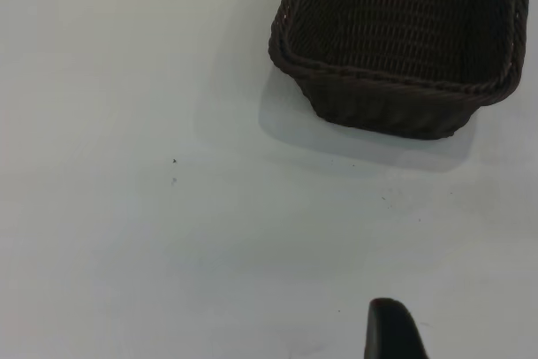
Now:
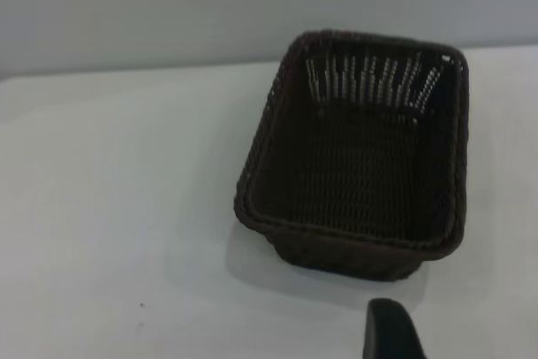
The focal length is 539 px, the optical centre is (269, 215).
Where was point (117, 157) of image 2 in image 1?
[144, 9]
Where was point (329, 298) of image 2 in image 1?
[366, 156]
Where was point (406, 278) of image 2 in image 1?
[452, 134]
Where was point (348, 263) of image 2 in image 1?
[390, 116]
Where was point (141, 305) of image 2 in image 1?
[173, 159]
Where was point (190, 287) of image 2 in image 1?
[222, 143]
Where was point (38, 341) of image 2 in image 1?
[72, 191]
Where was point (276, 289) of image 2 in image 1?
[312, 146]
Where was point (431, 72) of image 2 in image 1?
out of view
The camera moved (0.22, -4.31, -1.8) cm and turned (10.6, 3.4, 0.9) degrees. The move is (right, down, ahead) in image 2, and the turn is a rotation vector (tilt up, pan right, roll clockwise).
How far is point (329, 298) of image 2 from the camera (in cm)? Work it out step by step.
In image 1: (366, 156)
Lens distortion: small
Corrected for the turn = (366, 156) rotated by (-10.6, -3.4, -0.9) degrees = (333, 255)
Shift in y = 255 - 298 = -43 px
Pixels from centre = 255 - 215 = 40 px
Depth = (focal length × move down - pixels from centre × move ahead) / shift = (539 × (-4.31) - 40 × (-1.8)) / (-43) = (-2323.09 - (-72)) / (-43) = -2251.09 / (-43) = 52.4 cm
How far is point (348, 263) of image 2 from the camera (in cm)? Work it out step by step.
In image 1: (390, 116)
Lens distortion: small
Corrected for the turn = (390, 116) rotated by (-10.6, -3.4, -0.9) degrees = (354, 216)
Shift in y = 216 - 263 = -47 px
Pixels from centre = 216 - 215 = 1 px
Depth = (focal length × move down - pixels from centre × move ahead) / shift = (539 × (-4.31) - 1 × (-1.8)) / (-47) = (-2323.09 - (-1.8)) / (-47) = -2321.29 / (-47) = 49.4 cm
